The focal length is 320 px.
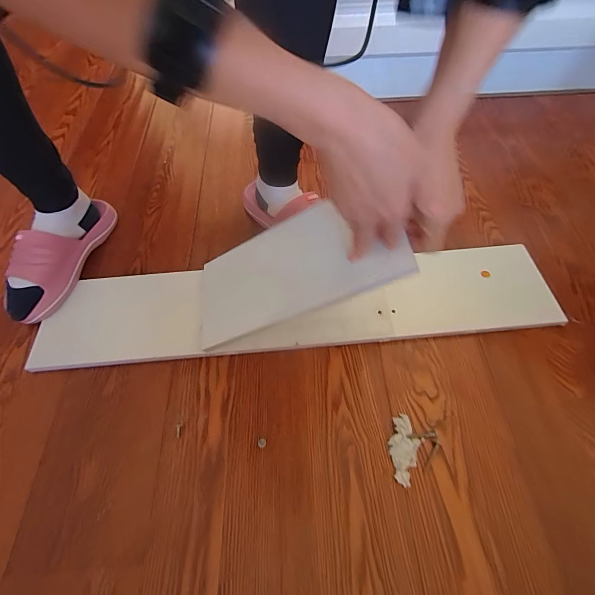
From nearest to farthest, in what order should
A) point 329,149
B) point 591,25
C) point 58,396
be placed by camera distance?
point 329,149
point 58,396
point 591,25

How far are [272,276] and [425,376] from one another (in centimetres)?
25.4

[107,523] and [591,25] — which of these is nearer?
[107,523]

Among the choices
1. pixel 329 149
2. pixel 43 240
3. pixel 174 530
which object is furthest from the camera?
pixel 43 240

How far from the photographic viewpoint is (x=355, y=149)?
21.7 centimetres

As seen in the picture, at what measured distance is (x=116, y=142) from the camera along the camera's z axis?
725 mm

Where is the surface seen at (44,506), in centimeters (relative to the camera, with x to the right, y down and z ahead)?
(-29.2, 24.1, 37.2)

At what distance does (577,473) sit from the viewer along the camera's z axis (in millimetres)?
388

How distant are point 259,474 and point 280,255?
282 mm

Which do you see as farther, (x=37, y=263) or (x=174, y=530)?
(x=37, y=263)

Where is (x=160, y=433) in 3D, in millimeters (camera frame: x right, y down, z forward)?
(-176, 174, 413)

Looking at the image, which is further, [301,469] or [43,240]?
[43,240]

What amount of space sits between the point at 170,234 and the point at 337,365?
374 mm

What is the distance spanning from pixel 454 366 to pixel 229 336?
1.043 feet

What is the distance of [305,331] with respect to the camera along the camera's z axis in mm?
462

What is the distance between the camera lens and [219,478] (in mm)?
386

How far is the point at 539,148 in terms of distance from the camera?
2.223 ft

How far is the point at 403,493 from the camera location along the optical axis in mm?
377

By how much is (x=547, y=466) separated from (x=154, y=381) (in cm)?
51.4

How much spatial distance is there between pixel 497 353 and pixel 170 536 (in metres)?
0.478

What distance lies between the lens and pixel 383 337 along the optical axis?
45.8cm

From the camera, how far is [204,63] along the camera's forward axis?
0.180 m

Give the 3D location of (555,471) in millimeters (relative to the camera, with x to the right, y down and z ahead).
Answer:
(312, 210, 391)
